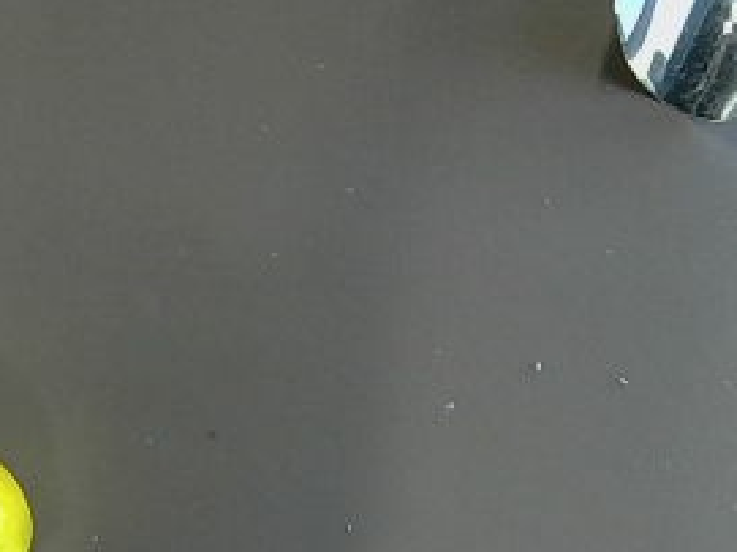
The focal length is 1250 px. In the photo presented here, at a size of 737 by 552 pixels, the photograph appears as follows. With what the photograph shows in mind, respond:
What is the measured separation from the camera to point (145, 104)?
0.42m

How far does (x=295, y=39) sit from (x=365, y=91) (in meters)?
0.03

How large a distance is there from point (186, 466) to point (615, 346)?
0.14 meters

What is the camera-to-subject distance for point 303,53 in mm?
421

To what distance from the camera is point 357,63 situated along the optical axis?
16.49 inches

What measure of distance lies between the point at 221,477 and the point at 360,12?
0.16 meters

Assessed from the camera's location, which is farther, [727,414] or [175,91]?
[175,91]

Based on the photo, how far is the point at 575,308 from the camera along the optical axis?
403 millimetres

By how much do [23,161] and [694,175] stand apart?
0.728 feet

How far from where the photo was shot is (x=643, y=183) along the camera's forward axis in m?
0.40

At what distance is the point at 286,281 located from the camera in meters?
0.41

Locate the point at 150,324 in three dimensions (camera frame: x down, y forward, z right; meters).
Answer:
(0.016, 0.418, -0.071)

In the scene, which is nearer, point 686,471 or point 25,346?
point 686,471

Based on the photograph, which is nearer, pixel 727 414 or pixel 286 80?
pixel 727 414

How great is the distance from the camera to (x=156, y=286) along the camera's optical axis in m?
0.42

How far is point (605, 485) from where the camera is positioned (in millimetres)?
396

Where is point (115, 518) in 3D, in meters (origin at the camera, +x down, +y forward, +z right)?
(0.078, 0.413, -0.081)

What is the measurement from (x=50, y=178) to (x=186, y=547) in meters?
0.13

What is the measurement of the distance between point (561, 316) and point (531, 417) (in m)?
0.03

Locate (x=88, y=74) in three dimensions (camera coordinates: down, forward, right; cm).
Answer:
(-6.7, 42.9, -9.3)

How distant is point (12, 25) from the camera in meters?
0.43
